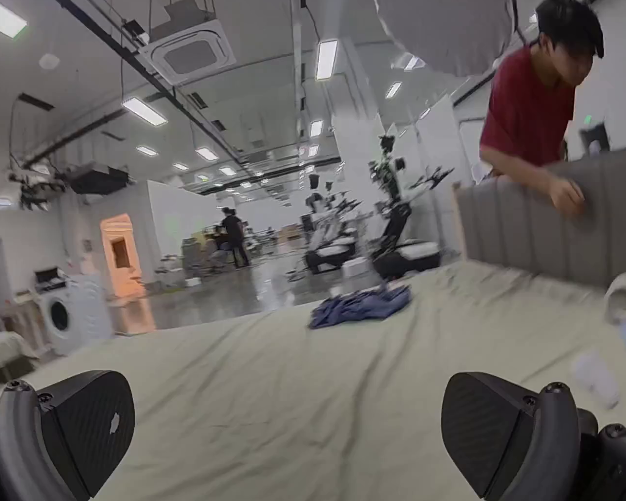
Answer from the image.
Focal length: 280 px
[request] Now determine: point (289, 467) or point (239, 428), which is farther from the camera?
A) point (289, 467)
B) point (239, 428)
[reply] B) point (239, 428)
[request] How far does the camera sit from point (269, 208)?
A) 2.66 meters
B) 8.18 meters
C) 4.67 meters
[reply] B) 8.18 meters
[request] Work out how far point (414, 265) is from the camera's viewpoint.
A) 2.64 meters
B) 6.29 meters
C) 9.71 meters
D) 4.07 meters
[reply] A) 2.64 meters
[request] Can you tell me which is farther away, point (286, 346) or point (336, 240)?
A) point (336, 240)
B) point (286, 346)
[reply] A) point (336, 240)
[request] I want to know how far point (142, 232) is from the camera.
A) 2.30 meters
B) 6.72 meters
C) 3.94 meters
[reply] B) 6.72 meters
[request] Next, the distance between point (269, 208) and point (414, 265).
A) 14.57 meters
B) 6.16 meters
C) 9.47 meters
[reply] B) 6.16 meters
